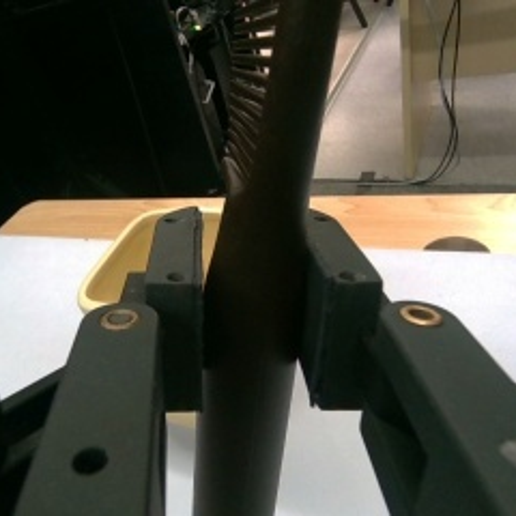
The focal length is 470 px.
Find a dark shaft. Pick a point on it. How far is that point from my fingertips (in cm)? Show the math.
Where the fingertips would meet: pixel (246, 285), depth ≈ 11.2 cm
Dark shaft: pixel (256, 274), depth ≈ 8.7 cm
Forward = object depth − fingertip depth = 8.7 − 11.2 = -2.5 cm
Right of the fingertips ≈ 0.0 cm
Down from the fingertips ≈ -0.3 cm
Distance = √(forward² + right² + down²) = √((-2.5)² + 0.0² + (-0.3)²) = 2.5 cm
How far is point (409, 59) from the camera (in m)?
1.296
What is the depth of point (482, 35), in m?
1.175
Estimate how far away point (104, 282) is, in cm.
25.4
